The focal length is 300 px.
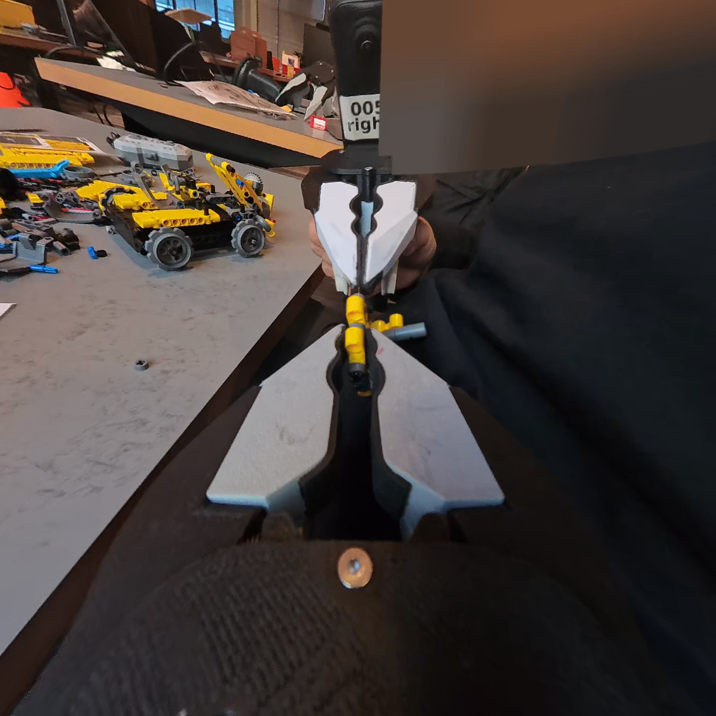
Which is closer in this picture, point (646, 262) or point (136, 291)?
point (646, 262)

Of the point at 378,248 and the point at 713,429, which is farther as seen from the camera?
the point at 378,248

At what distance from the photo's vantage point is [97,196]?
1.205ft

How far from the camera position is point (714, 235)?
10.5 centimetres

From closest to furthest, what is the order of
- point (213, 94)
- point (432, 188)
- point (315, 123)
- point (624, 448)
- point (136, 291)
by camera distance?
1. point (624, 448)
2. point (432, 188)
3. point (136, 291)
4. point (213, 94)
5. point (315, 123)

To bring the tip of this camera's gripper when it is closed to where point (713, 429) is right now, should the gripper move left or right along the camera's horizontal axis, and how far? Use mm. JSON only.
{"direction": "right", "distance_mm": 106}

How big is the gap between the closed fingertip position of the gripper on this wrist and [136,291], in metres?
0.219

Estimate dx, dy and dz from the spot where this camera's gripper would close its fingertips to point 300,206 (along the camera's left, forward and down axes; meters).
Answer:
(0.098, 0.363, -0.245)

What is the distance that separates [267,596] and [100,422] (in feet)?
0.574

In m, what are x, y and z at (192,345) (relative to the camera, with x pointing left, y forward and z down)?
(0.123, 0.223, -0.009)

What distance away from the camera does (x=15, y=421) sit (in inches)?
6.17

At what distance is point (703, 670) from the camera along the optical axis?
7.8cm

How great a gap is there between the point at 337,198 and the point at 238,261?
185 millimetres

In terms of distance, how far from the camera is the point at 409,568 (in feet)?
0.163

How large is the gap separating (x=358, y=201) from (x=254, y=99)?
721 mm

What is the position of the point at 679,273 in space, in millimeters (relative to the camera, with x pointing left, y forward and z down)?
(-120, 112, -32)

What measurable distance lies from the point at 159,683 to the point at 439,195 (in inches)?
43.34

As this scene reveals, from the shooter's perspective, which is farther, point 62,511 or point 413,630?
point 62,511

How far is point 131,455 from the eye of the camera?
0.156 meters

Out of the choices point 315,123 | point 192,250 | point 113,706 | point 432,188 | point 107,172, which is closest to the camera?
point 113,706

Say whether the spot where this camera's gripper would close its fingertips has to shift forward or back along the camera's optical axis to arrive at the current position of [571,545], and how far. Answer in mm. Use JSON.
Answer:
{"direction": "back", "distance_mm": 96}

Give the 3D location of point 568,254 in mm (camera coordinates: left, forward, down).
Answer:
(-108, 155, -53)

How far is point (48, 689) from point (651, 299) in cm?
18.8

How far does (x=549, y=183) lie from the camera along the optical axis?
180mm

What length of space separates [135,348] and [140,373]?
0.087 feet

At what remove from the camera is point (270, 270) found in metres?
0.331

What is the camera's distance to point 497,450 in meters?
0.075
